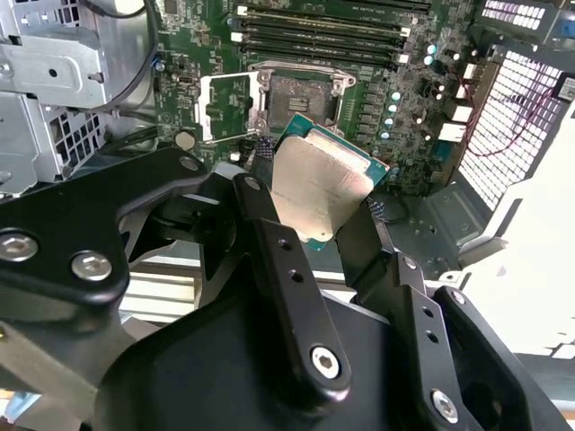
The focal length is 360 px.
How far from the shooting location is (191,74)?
33.8 cm

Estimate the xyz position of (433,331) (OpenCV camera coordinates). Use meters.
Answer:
(0.036, 0.029, 0.086)

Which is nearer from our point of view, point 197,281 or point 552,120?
point 552,120

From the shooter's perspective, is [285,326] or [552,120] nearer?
[285,326]

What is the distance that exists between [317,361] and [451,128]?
33.1 centimetres

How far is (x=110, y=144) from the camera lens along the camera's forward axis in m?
0.386

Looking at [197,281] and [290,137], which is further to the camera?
[197,281]

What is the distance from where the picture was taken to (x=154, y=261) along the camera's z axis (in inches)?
10.87

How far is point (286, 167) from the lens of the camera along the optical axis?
141mm

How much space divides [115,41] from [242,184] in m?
0.313

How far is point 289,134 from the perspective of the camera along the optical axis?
5.38 inches

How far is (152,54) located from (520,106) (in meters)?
0.301

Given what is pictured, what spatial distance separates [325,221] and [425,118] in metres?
0.261

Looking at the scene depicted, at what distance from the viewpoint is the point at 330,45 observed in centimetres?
32.1

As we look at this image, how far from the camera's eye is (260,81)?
33.6cm

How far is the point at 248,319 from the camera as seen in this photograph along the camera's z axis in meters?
0.071

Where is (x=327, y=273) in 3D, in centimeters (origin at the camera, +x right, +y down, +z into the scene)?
(3.2, 4.7, 28.0)
